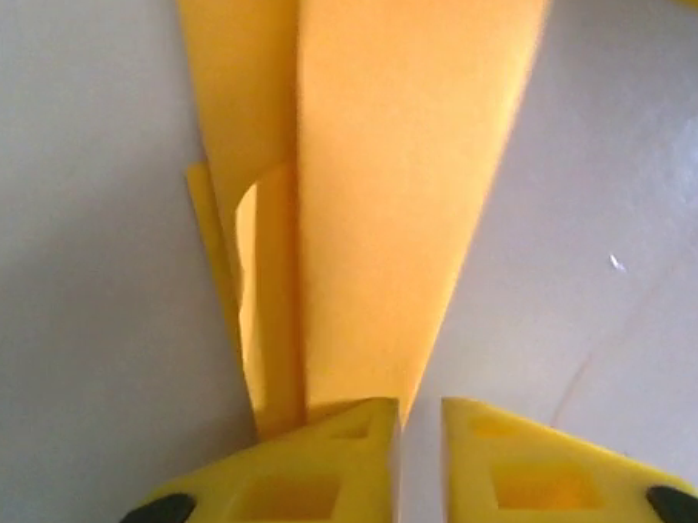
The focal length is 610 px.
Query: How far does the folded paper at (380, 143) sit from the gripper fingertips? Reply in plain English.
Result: Right now, the folded paper at (380, 143) is 0.046 metres from the gripper tips.
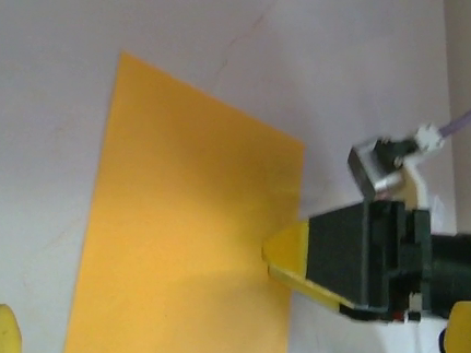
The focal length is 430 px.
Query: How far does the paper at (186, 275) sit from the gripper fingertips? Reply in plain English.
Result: Right now, the paper at (186, 275) is 0.192 metres from the gripper tips.
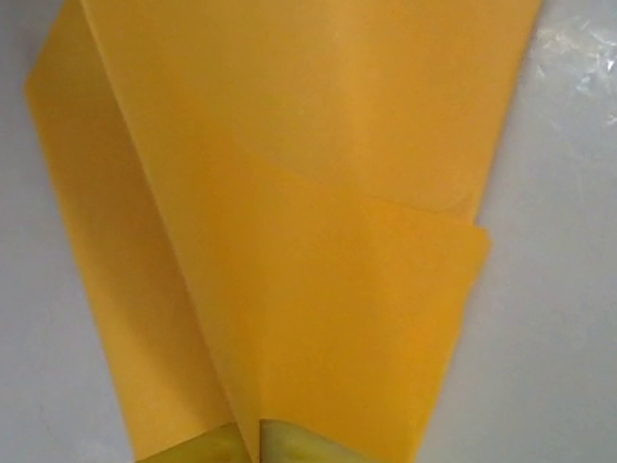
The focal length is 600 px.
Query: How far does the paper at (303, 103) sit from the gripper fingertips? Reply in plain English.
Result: Right now, the paper at (303, 103) is 0.060 metres from the gripper tips.
